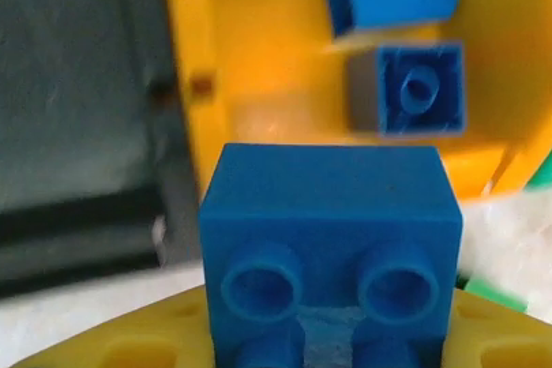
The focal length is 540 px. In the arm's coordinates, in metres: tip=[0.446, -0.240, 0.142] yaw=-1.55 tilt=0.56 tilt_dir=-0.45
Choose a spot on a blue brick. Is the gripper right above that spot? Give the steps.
Blue brick: pixel (329, 244)
Going straight down, the gripper lands at: (240, 217)
Error right in the picture ≈ -0.010 m, after correcting for the viewing angle (in raw pixels, the point is right of the landing spot)
Error up in the picture ≈ 0.019 m, after correcting for the viewing angle (in raw pixels, the point is below the landing spot)
Picture right, in the arm's axes = (cos(yaw), sin(yaw)) = (cos(-1.55), sin(-1.55)) = (0.021, -1.000)
Picture up, in the arm's axes = (-sin(yaw), cos(yaw)) = (1.000, 0.021)
Move = error right · picture right + error up · picture up = -0.010 · (0.021, -1.000) + 0.019 · (1.000, 0.021) = (0.019, 0.010) m
New position = tip + move = (0.446, -0.240) + (0.019, 0.010) = (0.465, -0.230) m
Distance to move = √(0.019² + 0.010²) = 0.021 m
Lined up (within 0.02 m)? 0.021 ≥ 0.02, so no
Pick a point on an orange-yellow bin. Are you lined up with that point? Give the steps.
Orange-yellow bin: pixel (259, 57)
Going straight down, the gripper lands at: (240, 217)
Error right in the picture ≈ 0.006 m
Error up in the picture ≈ 0.063 m
Picture right, in the arm's axes = (cos(yaw), sin(yaw)) = (cos(-1.55), sin(-1.55)) = (0.021, -1.000)
Picture up, in the arm's axes = (-sin(yaw), cos(yaw)) = (1.000, 0.021)
Move = error right · picture right + error up · picture up = 0.006 · (0.021, -1.000) + 0.063 · (1.000, 0.021) = (0.063, -0.005) m
New position = tip + move = (0.446, -0.240) + (0.063, -0.005) = (0.509, -0.245) m
Distance to move = √(0.063² + (-0.005)²) = 0.063 m
Lined up (within 0.02 m)? 0.063 ≥ 0.02, so no
